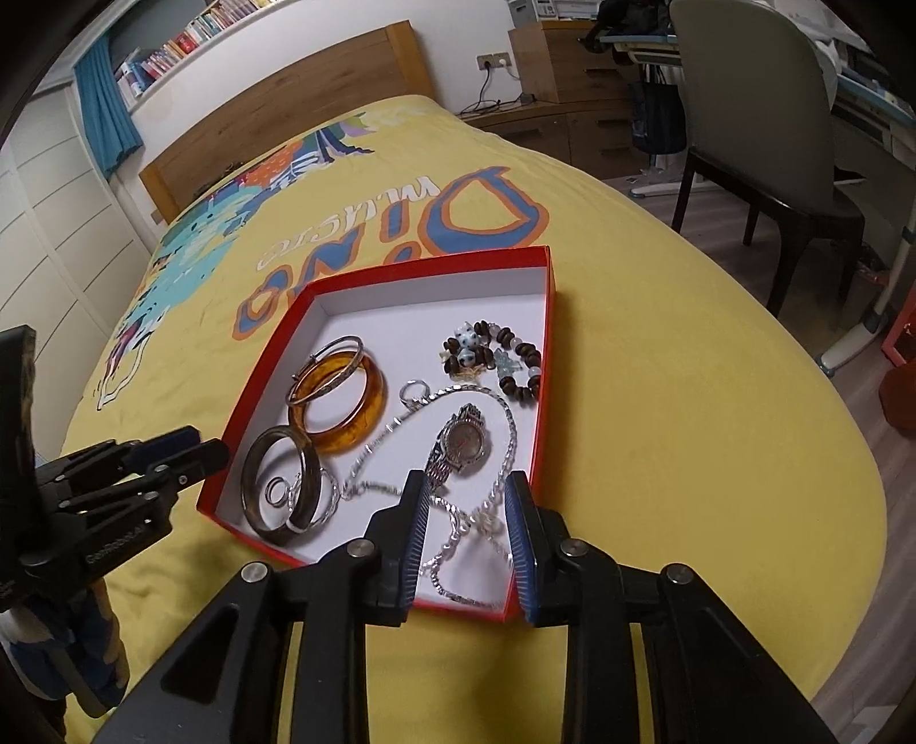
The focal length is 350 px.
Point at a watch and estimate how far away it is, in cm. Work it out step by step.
Location: (462, 443)
Edge pixels: (440, 431), (470, 464)
Size in the image = sqrt((470 - 440)^2 + (464 - 431)^2) = 45 px
True size ≈ 2.5 cm
Depth = focal length * true size / size in the image = 350 * 2.5 / 45 = 19.4 cm
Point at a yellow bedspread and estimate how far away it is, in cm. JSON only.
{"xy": [701, 443], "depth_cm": 14.8}
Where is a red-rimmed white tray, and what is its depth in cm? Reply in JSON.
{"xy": [402, 308], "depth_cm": 26.8}
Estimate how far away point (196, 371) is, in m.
0.31
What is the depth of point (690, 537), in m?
0.12
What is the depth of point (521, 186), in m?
0.36
